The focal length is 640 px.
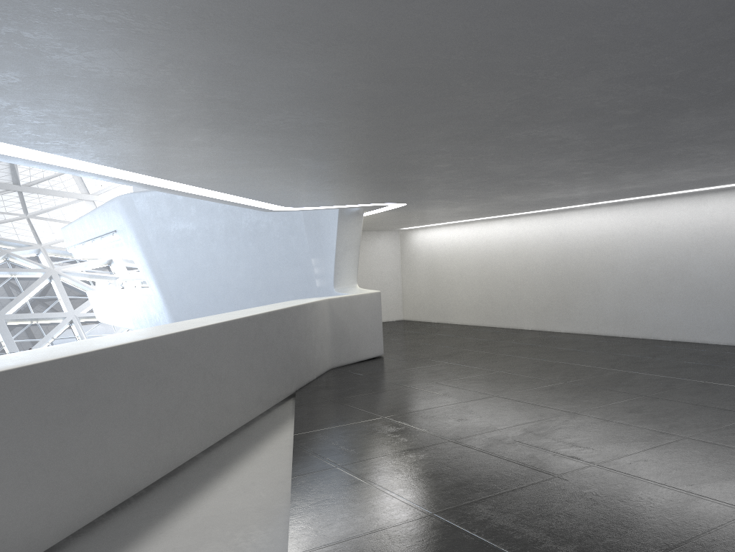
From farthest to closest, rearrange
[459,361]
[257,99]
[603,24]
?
[459,361]
[257,99]
[603,24]

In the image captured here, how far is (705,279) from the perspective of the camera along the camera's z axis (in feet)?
53.3

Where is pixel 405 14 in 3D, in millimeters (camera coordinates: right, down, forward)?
(233, -1591, 3870)

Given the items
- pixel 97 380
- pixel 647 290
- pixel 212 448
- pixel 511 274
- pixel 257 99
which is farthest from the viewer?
pixel 511 274

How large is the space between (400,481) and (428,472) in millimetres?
416

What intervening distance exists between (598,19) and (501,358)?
471 inches

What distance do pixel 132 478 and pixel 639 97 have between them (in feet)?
22.1

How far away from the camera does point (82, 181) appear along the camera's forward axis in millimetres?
52222

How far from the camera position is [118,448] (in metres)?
6.81

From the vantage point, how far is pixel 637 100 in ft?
21.6

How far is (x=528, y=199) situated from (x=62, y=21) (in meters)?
13.6

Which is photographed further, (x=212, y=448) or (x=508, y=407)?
(x=508, y=407)

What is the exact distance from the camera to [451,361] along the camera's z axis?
15396 mm

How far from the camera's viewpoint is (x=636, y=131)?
816cm

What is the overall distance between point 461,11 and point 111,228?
27714 mm

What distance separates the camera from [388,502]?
6432mm

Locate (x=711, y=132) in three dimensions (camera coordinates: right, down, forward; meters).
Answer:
(4.57, -1.90, 8.45)

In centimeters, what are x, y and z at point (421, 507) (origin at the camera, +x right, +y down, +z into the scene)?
(53, 227, 626)

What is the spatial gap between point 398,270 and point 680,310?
1265cm

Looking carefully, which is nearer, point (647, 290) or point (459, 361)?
point (459, 361)

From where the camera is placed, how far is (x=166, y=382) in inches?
307

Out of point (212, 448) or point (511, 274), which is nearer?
point (212, 448)

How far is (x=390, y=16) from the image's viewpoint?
3.90 meters
